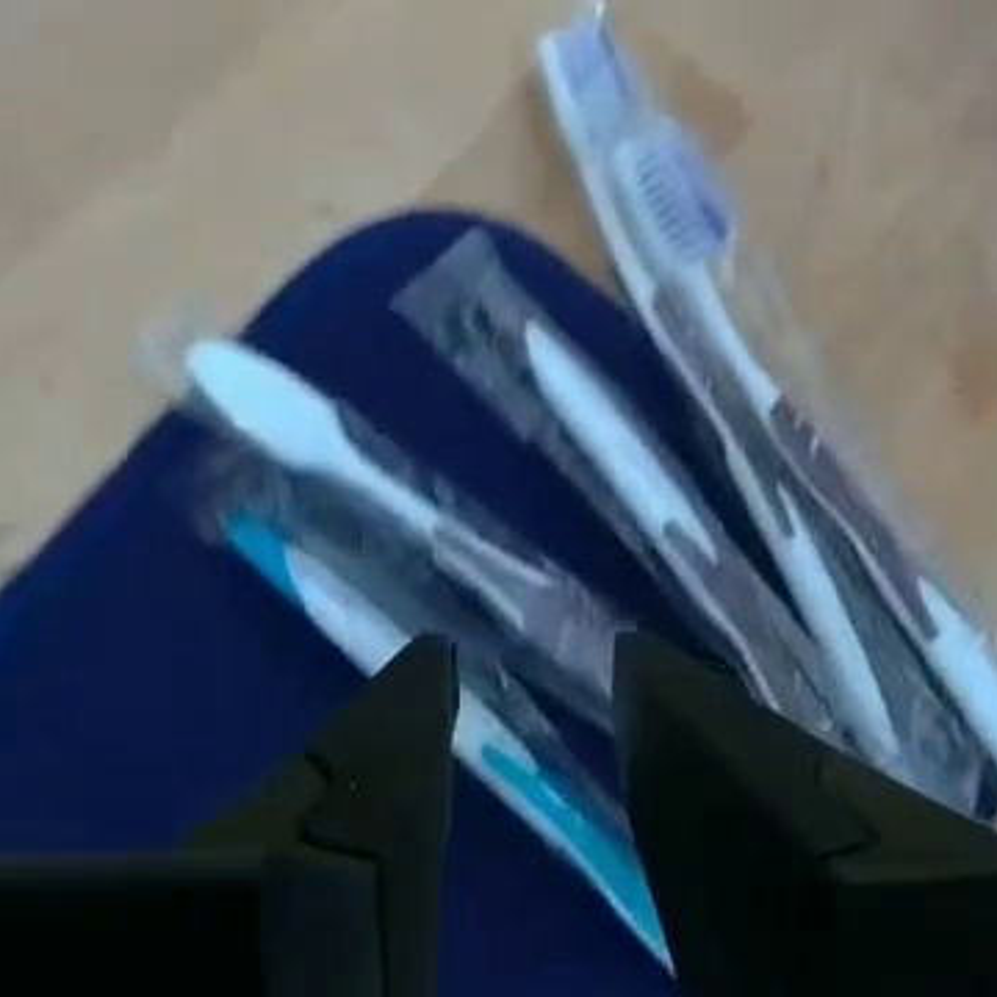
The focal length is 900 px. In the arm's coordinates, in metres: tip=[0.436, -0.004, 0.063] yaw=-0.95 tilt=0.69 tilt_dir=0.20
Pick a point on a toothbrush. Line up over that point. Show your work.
Toothbrush: pixel (355, 624)
Going straight down, the gripper lands at: (392, 696)
Error right in the image ≈ -0.010 m
Error up in the image ≈ 0.011 m
Image right, in the arm's axes = (cos(yaw), sin(yaw)) = (cos(-0.95), sin(-0.95)) = (0.582, -0.813)
Image up, in the arm's axes = (-sin(yaw), cos(yaw)) = (0.813, 0.582)
Move = error right × image right + error up × image up = -0.010 × (0.582, -0.813) + 0.011 × (0.813, 0.582) = (0.003, 0.015) m
Target = tip + move = (0.436, -0.004) + (0.003, 0.015) = (0.439, 0.011) m
Distance to move = √(0.003² + 0.015²) = 0.015 m
Lined up before the move (within 0.02 m)? 0.015 < 0.02, so yes
